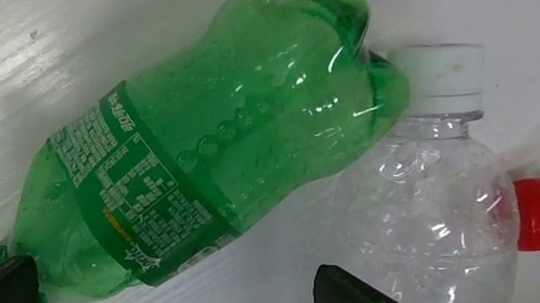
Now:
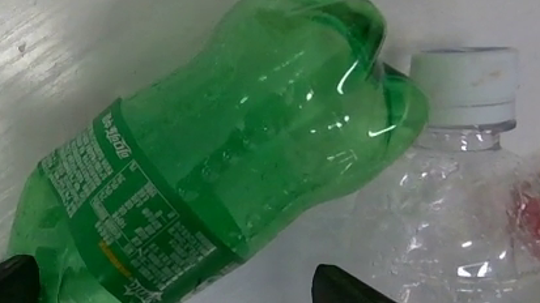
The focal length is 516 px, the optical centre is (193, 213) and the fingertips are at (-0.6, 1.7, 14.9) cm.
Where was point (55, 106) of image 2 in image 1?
[62, 91]
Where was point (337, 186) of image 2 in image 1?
[324, 163]
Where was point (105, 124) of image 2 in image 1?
[111, 102]
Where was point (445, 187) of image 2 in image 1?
[419, 172]
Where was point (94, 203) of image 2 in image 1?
[99, 172]
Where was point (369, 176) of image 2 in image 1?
[352, 156]
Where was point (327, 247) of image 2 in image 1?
[311, 229]
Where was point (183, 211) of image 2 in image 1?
[182, 180]
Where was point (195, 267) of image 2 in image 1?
[192, 234]
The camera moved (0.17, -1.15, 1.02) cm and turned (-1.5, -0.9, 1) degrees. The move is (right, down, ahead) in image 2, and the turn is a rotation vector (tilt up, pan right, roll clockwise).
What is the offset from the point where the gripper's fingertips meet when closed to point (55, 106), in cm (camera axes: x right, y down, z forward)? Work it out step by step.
Same point in image 1: (62, 91)
Lens distortion: small
Corrected for the turn = (62, 91) rotated by (1.5, 0.9, -1) degrees = (68, 79)
Parallax in y = 79 - 106 = -27 px
Pixels from centre = 79 - 213 = -134 px
Depth = (focal length · move down - pixels from centre · move ahead) / parallax = (516 · (-1.15) - (-134) · 1.02) / (-27) = (-593.4 - (-136.68)) / (-27) = -456.72 / (-27) = 16.9 cm
Right of the camera = (x - centre x) · depth / focal length = (55 - 193) · 16.9 / 516 = -4.5 cm
Down from the camera = (y - centre y) · depth / focal length = (106 - 213) · 16.9 / 516 = -3.5 cm
From the fingertips = (right, down, depth) - fingertips = (-4.5, -3.5, 16.9) - (-0.6, 1.7, 14.9) = (-3.9, -5.2, 2.0) cm
Between the fingers? no
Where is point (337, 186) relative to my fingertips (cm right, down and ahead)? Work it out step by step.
Same point in image 1: (324, 163)
Lens distortion: small
Corrected for the turn = (324, 163) rotated by (1.5, 0.9, -1) degrees = (332, 147)
Parallax in y = 147 - 186 = -39 px
Pixels from centre = 147 - 213 = -66 px
Depth = (focal length · move down - pixels from centre · move ahead) / parallax = (516 · (-1.15) - (-66) · 1.02) / (-39) = (-593.4 - (-67.32)) / (-39) = -526.08 / (-39) = 13.5 cm
Right of the camera = (x - centre x) · depth / focal length = (337 - 193) · 13.5 / 516 = 3.8 cm
Down from the camera = (y - centre y) · depth / focal length = (186 - 213) · 13.5 / 516 = -0.7 cm
From the fingertips = (right, down, depth) - fingertips = (3.8, -0.7, 13.5) - (-0.6, 1.7, 14.9) = (4.4, -2.4, -1.4) cm
Between the fingers? no
